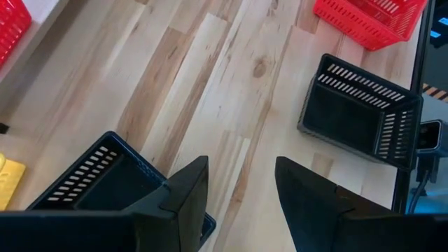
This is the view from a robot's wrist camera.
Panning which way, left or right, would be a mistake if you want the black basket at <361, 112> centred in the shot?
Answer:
left
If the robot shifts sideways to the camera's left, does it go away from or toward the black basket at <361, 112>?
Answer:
away from
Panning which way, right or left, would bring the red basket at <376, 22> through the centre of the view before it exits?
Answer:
right
